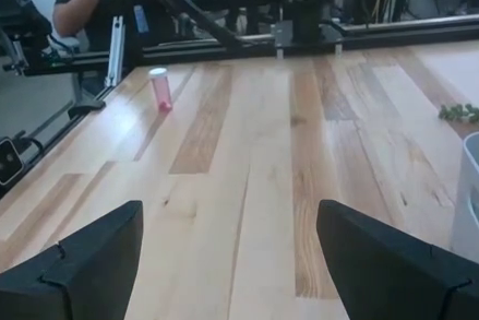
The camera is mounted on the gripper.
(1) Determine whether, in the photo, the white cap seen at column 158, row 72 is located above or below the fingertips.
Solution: The white cap seen at column 158, row 72 appears above the fingertips in the photo.
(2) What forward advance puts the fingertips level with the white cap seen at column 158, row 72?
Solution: Something like 44.2 cm.
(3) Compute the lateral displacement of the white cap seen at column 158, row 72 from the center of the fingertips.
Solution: Around 7.1 cm left.
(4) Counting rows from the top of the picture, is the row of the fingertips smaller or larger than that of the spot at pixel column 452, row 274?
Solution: The row number is smaller for the fingertips.
